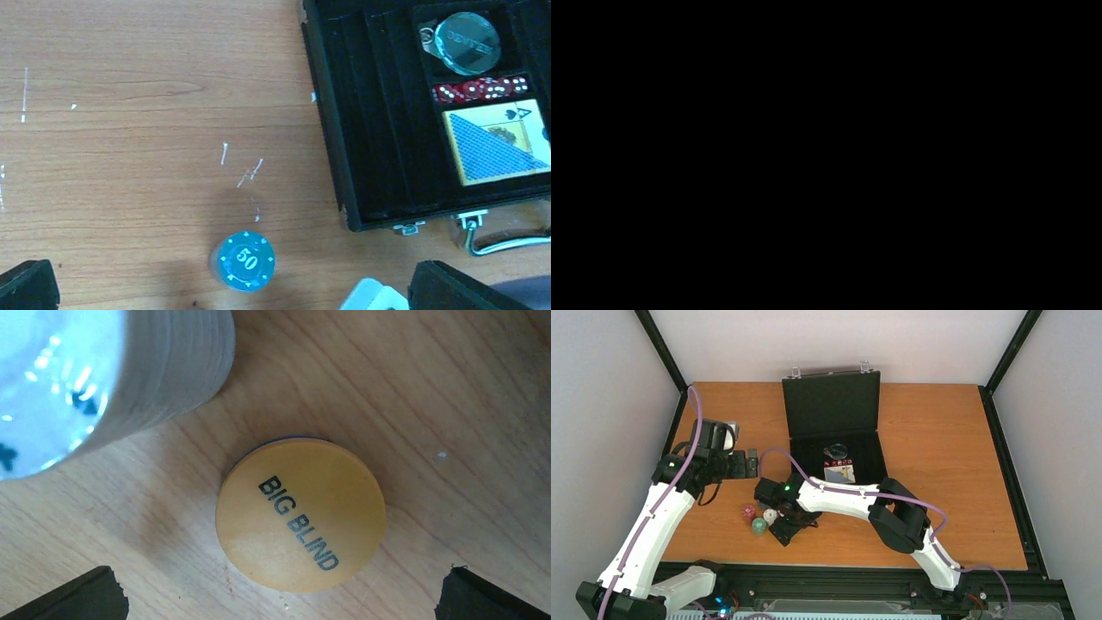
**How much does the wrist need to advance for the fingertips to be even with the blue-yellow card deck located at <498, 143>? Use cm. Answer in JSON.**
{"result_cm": 22.5}

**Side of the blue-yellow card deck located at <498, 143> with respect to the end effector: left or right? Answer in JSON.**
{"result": "right"}

